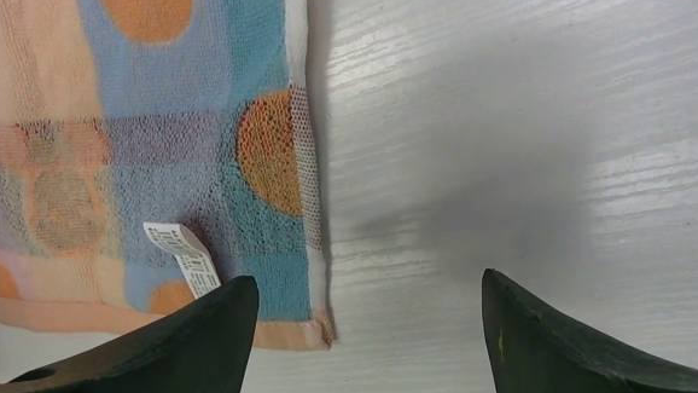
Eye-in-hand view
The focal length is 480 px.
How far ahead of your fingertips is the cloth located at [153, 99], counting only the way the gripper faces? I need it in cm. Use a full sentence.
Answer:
The remaining forward travel before the fingers are even with the cloth located at [153, 99] is 7.0 centimeters.
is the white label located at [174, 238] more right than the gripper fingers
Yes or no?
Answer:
no
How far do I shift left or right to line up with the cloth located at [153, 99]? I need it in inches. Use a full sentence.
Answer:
The side-to-side move that centers the gripper on the cloth located at [153, 99] is 3.2 inches to the left.
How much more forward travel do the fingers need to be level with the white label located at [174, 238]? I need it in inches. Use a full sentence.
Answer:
The fingertips would come level with the white label located at [174, 238] after a forward move of 1.5 inches.
